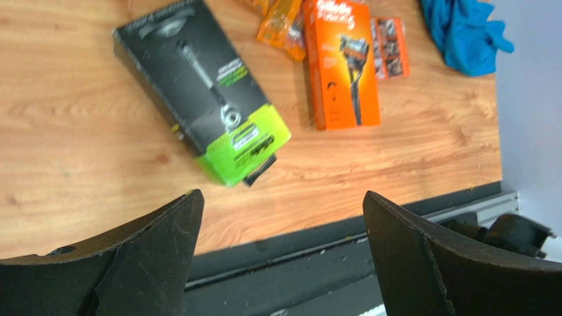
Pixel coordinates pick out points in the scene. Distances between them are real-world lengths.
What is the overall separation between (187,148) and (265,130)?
0.088 meters

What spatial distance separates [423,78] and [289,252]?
0.415m

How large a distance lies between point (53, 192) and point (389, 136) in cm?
47.0

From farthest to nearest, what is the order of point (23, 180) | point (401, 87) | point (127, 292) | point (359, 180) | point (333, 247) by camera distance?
point (401, 87)
point (359, 180)
point (333, 247)
point (23, 180)
point (127, 292)

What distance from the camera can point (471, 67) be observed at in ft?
1.901

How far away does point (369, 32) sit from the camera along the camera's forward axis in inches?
16.23

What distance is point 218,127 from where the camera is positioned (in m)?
0.297

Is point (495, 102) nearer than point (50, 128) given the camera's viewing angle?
No

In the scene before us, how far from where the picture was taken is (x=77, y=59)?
28.1 centimetres

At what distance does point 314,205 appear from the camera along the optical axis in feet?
1.368

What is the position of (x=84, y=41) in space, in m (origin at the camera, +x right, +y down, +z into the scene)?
(-0.202, -0.120, 0.285)

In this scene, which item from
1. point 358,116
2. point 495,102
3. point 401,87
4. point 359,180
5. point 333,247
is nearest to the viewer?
point 358,116

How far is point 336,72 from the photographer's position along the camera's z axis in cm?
38.1

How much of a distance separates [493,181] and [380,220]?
0.712 meters

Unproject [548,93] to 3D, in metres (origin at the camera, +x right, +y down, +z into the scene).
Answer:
(0.593, -0.152, 0.636)

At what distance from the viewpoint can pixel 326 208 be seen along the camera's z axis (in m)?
0.428

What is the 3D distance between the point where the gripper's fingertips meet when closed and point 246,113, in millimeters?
183

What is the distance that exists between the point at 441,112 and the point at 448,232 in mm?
563

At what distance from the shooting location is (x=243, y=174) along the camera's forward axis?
1.021 ft

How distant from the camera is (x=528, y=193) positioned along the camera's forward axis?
27.58 inches

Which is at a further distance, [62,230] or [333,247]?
[333,247]

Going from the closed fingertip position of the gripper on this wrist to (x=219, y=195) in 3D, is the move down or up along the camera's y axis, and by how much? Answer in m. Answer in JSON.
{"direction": "down", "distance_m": 0.024}

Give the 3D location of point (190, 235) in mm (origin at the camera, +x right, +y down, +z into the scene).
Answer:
(-42, 33, 127)

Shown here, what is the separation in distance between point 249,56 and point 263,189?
0.575ft

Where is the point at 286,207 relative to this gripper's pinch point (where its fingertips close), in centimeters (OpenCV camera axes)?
(0.3, 4.6, 24.5)

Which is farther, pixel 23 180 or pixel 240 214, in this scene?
pixel 240 214

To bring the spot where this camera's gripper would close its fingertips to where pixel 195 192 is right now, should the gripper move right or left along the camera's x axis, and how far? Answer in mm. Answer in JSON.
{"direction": "left", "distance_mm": 43}
